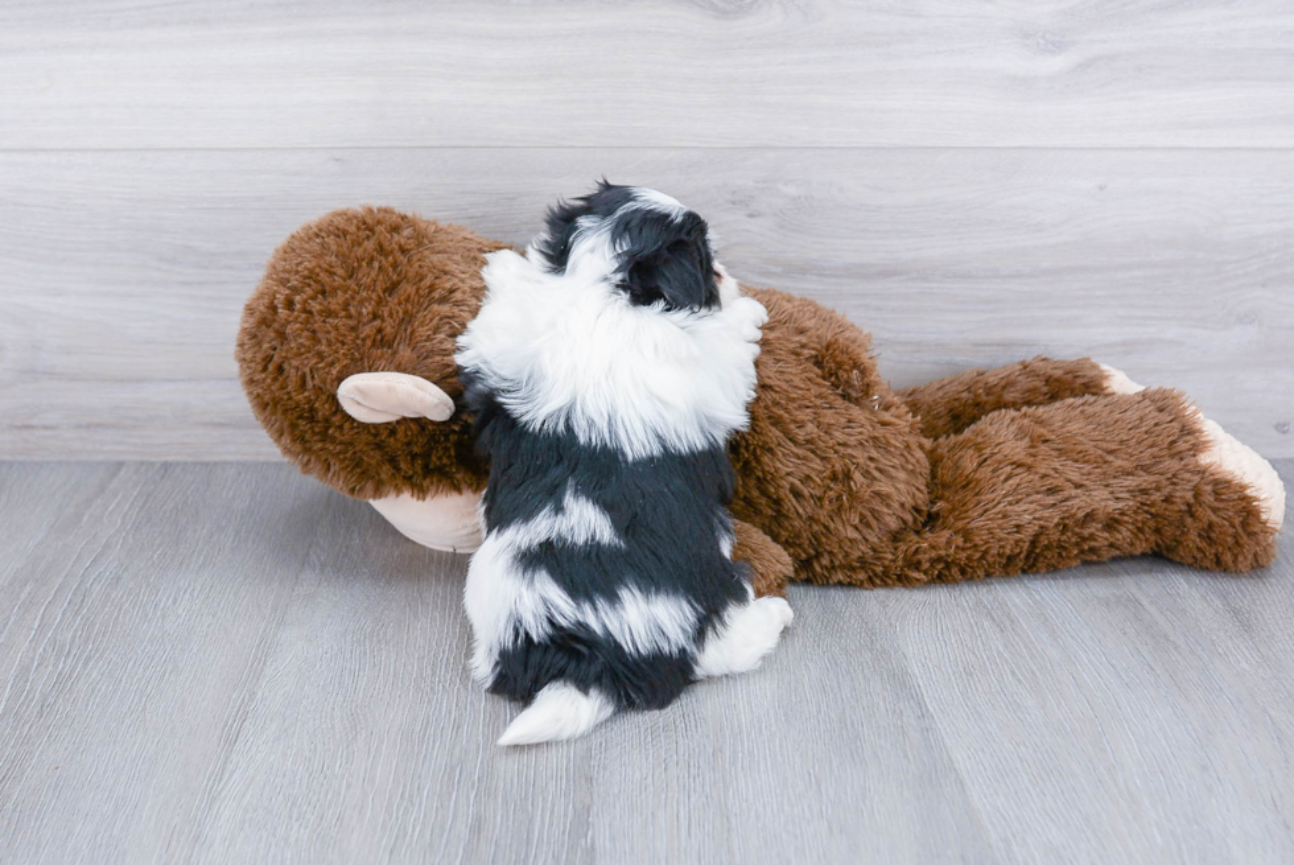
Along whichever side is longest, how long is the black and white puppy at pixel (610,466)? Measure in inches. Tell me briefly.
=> close to 10.4 inches
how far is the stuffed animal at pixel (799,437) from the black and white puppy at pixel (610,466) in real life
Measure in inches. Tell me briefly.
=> Roughly 4.8 inches in a straight line.
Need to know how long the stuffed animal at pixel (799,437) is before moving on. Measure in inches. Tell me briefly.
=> Around 23.0 inches, longest side.
